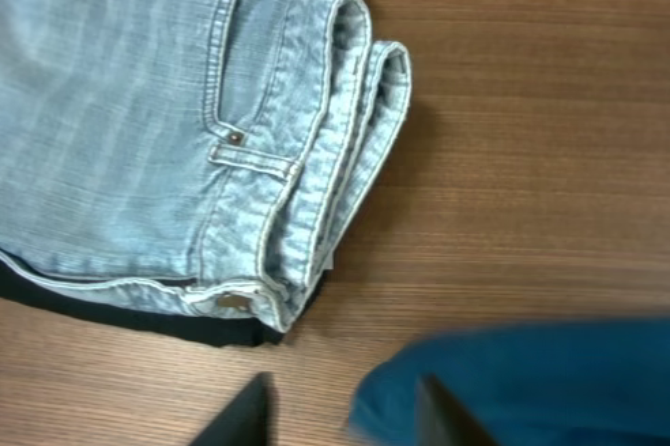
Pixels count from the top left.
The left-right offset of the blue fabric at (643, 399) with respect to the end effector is 7.0 inches to the right.
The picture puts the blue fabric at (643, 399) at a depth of 10.3 inches.
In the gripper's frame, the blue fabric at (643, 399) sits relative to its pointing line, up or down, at 5.1 inches down.
